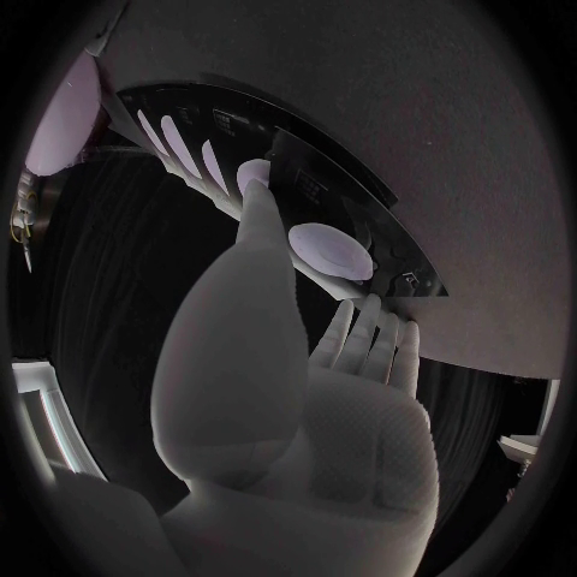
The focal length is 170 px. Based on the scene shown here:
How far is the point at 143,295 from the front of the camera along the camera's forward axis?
0.521m

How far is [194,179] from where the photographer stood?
0.217 m

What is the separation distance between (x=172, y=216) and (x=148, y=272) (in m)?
0.214

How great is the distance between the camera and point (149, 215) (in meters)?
0.548

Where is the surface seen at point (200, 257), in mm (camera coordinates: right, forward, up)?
(-344, 561, 96)

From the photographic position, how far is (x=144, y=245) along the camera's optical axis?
536 millimetres

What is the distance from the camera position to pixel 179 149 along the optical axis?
0.503 ft

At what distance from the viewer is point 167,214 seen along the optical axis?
0.559 metres

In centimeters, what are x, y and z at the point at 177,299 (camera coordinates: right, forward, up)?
(-43.6, 53.8, -3.3)

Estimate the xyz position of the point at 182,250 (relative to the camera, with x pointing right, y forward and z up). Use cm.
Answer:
(-42.9, 55.5, 12.2)

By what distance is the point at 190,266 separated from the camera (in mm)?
554

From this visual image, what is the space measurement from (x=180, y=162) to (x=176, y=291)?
47.5 cm

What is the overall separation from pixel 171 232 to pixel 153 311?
0.272 meters

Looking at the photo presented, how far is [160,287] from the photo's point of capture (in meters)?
0.533

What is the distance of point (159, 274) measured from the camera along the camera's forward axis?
53.7 centimetres
